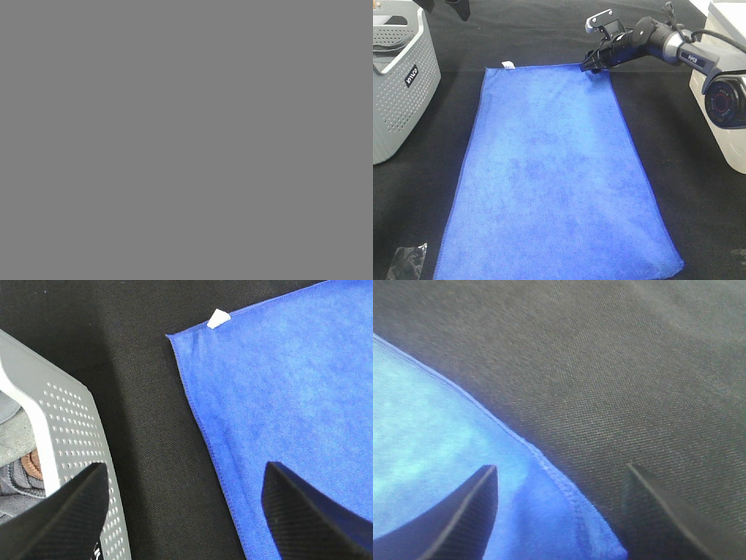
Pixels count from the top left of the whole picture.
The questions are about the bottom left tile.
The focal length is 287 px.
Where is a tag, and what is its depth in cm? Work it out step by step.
Pixel: (220, 319)
Opposite edges: (214, 328), (225, 311)
Size in the image = √((225 − 214)² + (328 − 311)²) = 20 px
True size ≈ 2.5 cm
Distance from the camera = focal length × true size ÷ size in the image = 287 × 2.5 ÷ 20 = 35.9 cm
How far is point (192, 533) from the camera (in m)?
0.333
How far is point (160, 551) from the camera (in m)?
0.333
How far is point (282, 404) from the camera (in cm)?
34.5
